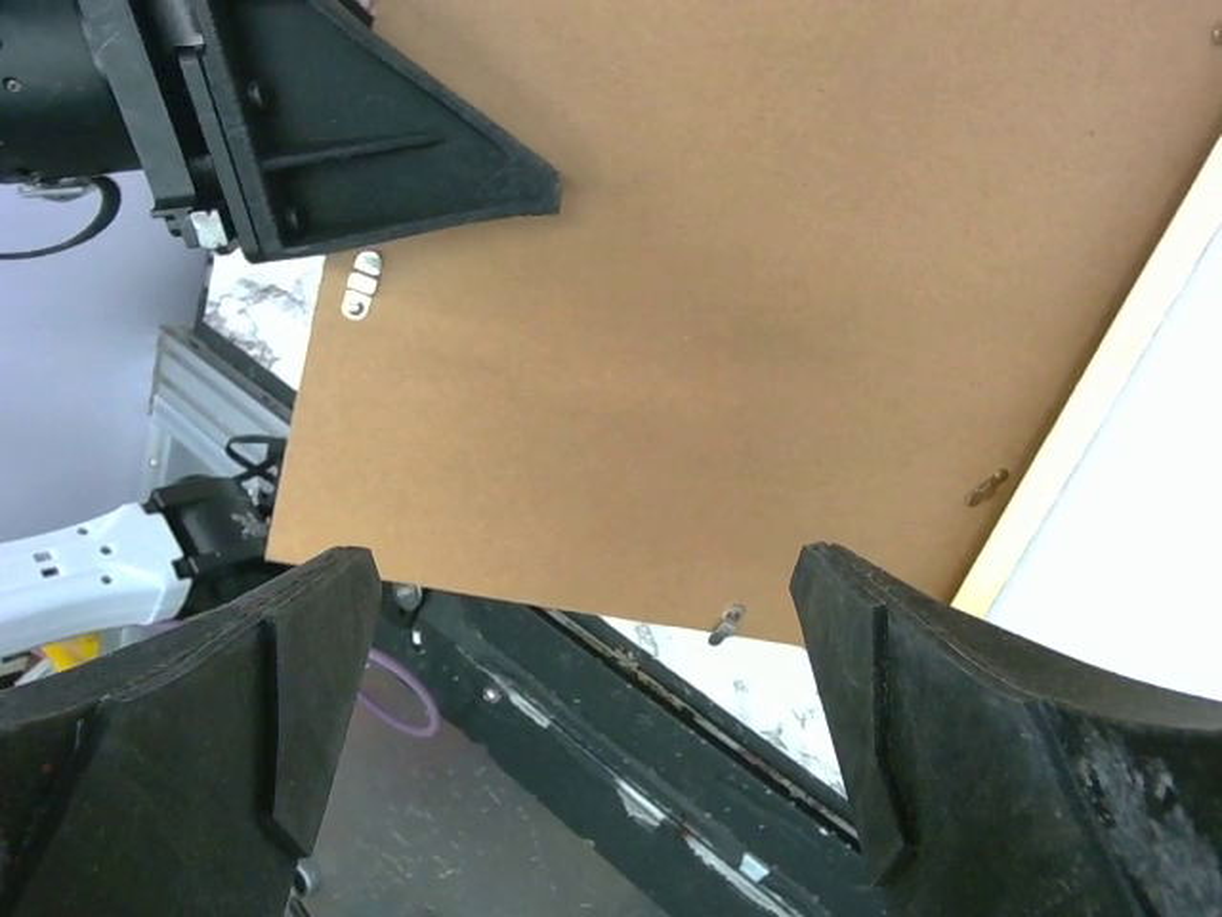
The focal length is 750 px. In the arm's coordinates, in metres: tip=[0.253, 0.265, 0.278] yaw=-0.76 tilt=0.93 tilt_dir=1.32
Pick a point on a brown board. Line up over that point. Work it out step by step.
Brown board: pixel (850, 239)
Where the gripper would land: (842, 473)
Gap right in the image ≈ 0.009 m
Gap up in the image ≈ 0.086 m
Image right, in the arm's axes = (cos(yaw), sin(yaw)) = (cos(-0.76), sin(-0.76)) = (0.725, -0.689)
Image up, in the arm's axes = (-sin(yaw), cos(yaw)) = (0.689, 0.725)
Move = gap right × image right + gap up × image up = 0.009 × (0.725, -0.689) + 0.086 × (0.689, 0.725) = (0.066, 0.056) m
Target = tip + move = (0.253, 0.265) + (0.066, 0.056) = (0.319, 0.321) m
Distance to move = √(0.066² + 0.056²) = 0.087 m
Already lined up (within 0.02 m)? 0.087 ≥ 0.02, so no
